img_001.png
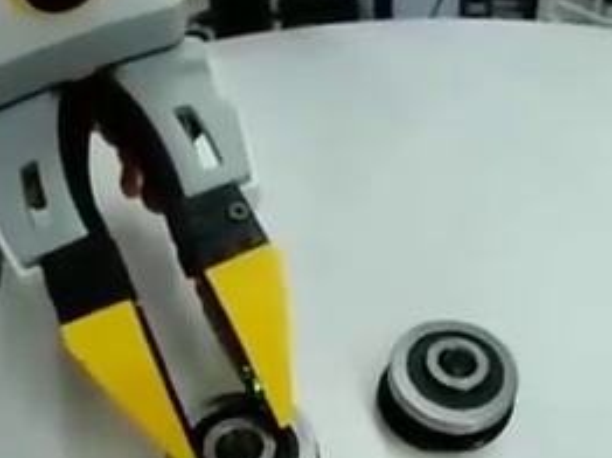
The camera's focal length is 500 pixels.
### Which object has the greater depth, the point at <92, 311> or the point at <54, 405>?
The point at <54, 405>

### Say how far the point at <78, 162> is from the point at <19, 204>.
28 mm

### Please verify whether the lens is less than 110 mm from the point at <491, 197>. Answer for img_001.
No

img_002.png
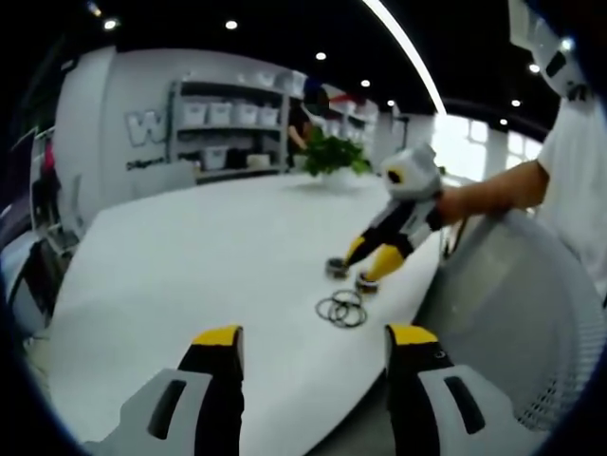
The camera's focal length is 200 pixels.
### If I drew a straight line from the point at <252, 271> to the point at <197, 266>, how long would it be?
109 mm

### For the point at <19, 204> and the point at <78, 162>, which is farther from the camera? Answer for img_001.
The point at <78, 162>

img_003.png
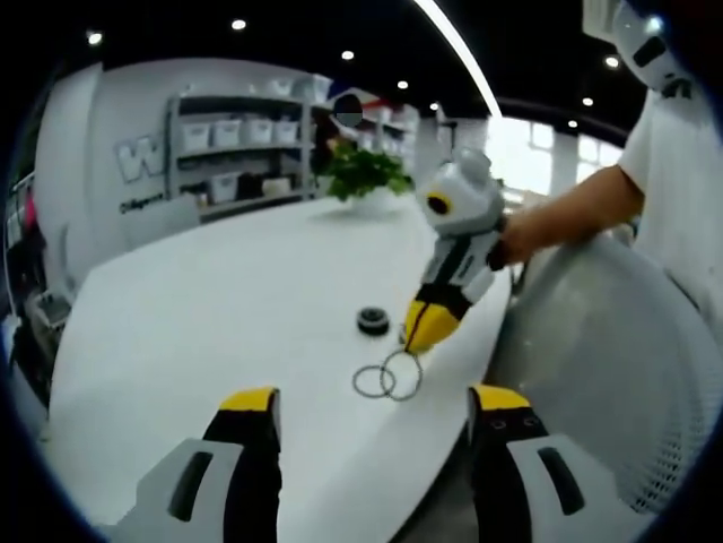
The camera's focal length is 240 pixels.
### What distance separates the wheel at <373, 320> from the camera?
305 mm

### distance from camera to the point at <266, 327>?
310 mm

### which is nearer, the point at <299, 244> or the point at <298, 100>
The point at <299, 244>

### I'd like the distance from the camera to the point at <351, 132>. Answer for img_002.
3827 mm

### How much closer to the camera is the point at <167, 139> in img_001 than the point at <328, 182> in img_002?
854 mm

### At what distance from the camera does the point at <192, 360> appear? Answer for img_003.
233 mm

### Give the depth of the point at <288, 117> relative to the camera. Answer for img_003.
2379 mm

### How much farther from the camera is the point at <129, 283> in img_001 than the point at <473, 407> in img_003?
32 mm

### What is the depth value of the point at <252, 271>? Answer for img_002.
337 mm

